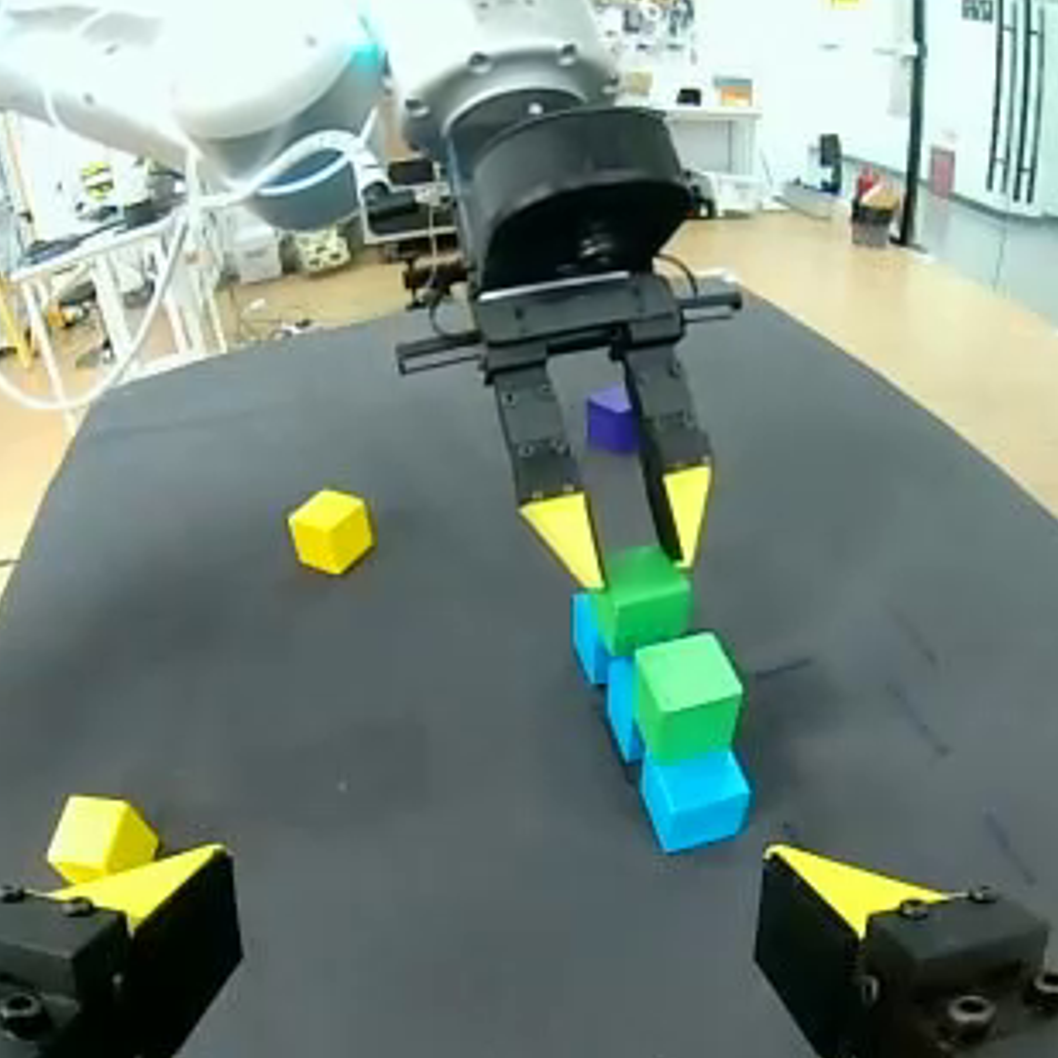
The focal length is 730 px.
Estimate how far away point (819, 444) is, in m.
0.45
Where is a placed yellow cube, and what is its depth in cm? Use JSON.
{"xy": [101, 836], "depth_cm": 22.6}
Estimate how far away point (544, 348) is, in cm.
24.9
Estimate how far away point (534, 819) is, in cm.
26.5
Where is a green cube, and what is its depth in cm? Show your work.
Position in the image: (688, 681)
Edges: (674, 640), (700, 754)
Size in the image = √((700 − 674)² + (754 − 640)²) = 117 px
Real size ≈ 4.0 cm
Depth = focal length × real size / size in the image = 730 × 4.0 / 117 = 25.0 cm
